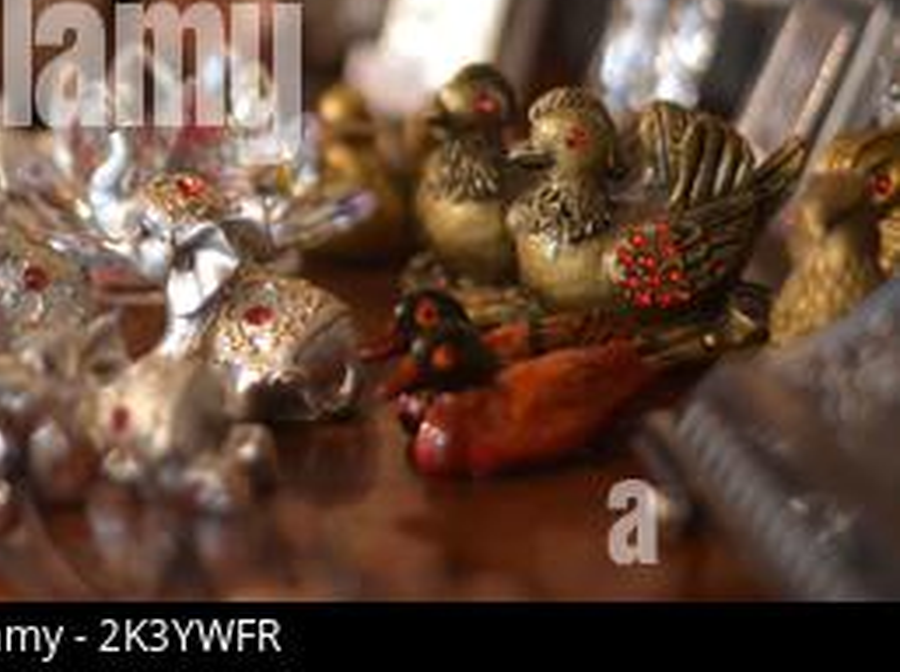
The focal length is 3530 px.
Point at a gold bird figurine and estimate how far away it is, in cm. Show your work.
Location: (646, 232)
Edge pixels: (513, 211), (772, 215)
Size in pixels = sqrt((772 - 513)**2 + (215 - 211)**2) = 259 px
Physical size ~ 4.9 cm
Distance = focal length * physical size / size in pixels = 3530 * 4.9 / 259 = 66.8 cm
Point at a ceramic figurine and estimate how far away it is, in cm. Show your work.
Location: (534, 383)
Edge pixels: (400, 411), (761, 337)
Size in pixels = sqrt((761 - 400)**2 + (411 - 337)**2) = 369 px
Physical size ~ 6.7 cm
Distance = focal length * physical size / size in pixels = 3530 * 6.7 / 369 = 64.1 cm
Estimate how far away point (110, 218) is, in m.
0.698
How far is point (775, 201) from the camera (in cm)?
66.7
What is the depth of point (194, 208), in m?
0.658
